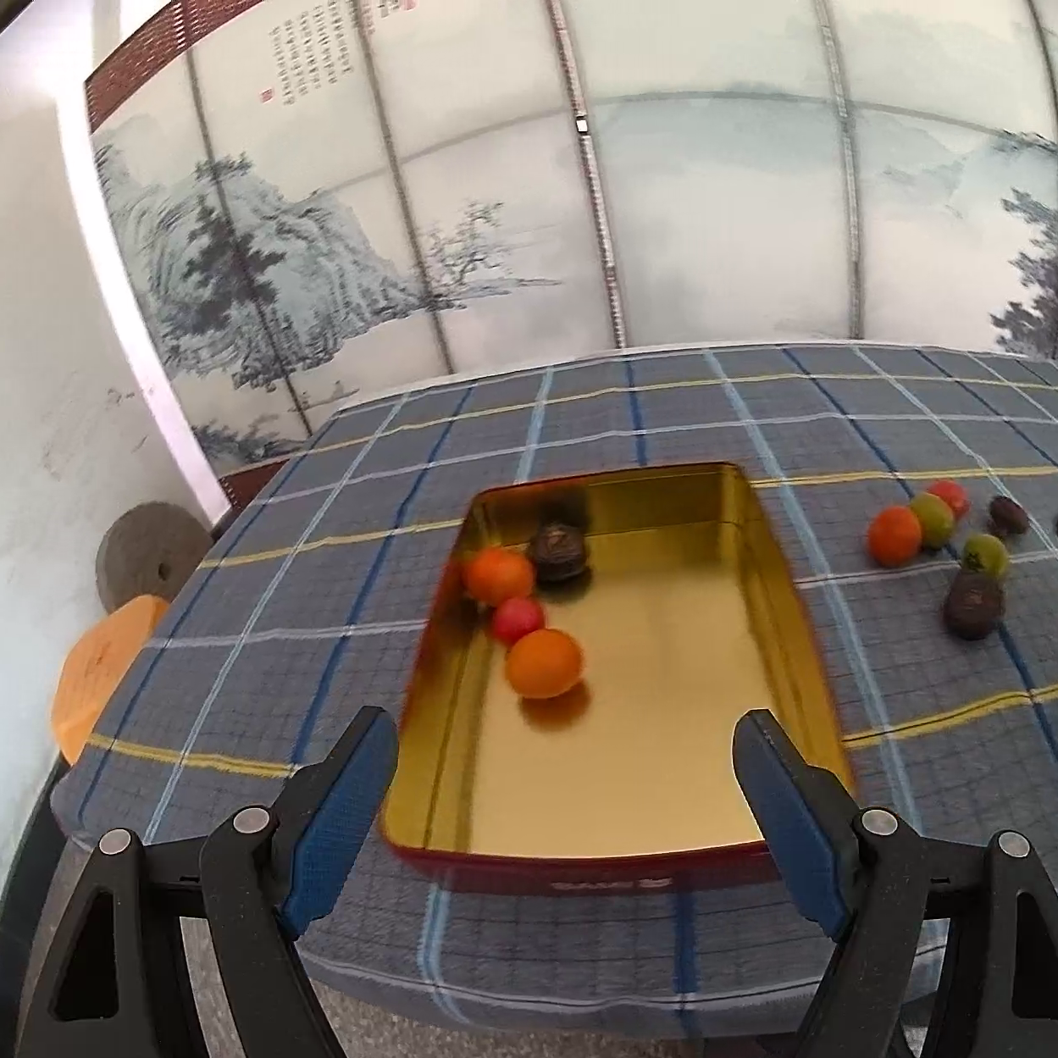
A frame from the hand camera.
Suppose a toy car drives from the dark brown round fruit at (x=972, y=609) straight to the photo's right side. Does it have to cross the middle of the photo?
no
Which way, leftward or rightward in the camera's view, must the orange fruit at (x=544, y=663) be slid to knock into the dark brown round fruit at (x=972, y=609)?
rightward
